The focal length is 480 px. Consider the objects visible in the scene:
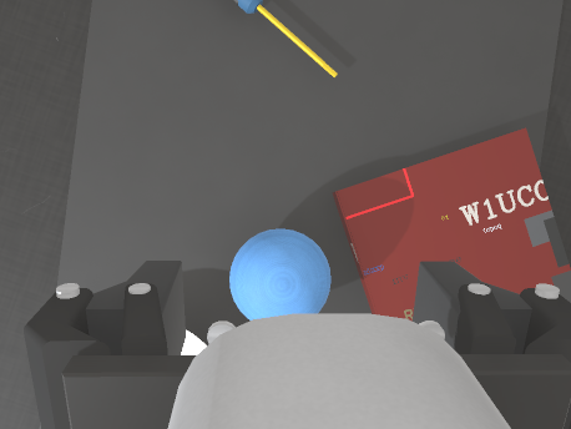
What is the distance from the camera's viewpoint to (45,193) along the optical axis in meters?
0.291

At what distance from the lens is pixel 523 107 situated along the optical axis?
0.307 metres

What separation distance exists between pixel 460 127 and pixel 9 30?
28.4cm

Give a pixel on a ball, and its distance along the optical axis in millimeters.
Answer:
[279, 276], 239 millimeters

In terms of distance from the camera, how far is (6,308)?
288 millimetres

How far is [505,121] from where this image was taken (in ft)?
1.004

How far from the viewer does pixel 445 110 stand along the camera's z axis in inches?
11.98

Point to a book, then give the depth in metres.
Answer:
(464, 225), 0.289 metres

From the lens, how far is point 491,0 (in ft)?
1.010

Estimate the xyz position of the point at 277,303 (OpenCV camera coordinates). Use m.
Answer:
(-0.004, 0.045, 0.240)

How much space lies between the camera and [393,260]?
286 millimetres

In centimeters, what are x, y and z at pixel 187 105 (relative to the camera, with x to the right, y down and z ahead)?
(-6.0, -6.7, 29.6)

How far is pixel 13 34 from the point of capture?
0.962ft

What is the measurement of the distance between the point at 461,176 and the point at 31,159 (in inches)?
10.30
